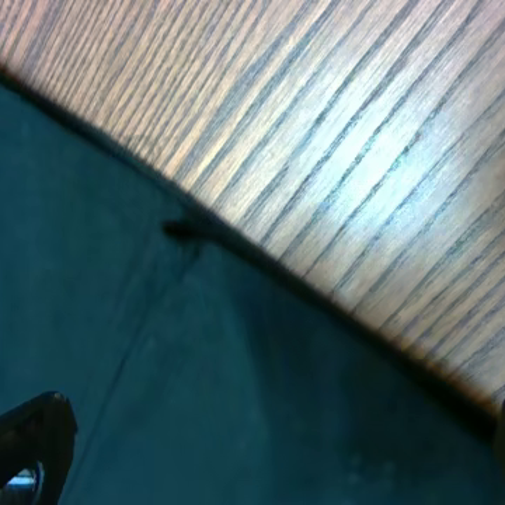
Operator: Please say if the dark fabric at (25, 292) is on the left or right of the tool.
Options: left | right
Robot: left
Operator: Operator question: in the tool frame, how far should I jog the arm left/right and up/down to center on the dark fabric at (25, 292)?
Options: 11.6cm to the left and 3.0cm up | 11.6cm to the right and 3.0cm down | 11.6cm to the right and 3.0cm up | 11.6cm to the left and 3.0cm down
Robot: 11.6cm to the left and 3.0cm down
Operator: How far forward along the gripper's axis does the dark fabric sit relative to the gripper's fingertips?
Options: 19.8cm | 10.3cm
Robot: 10.3cm
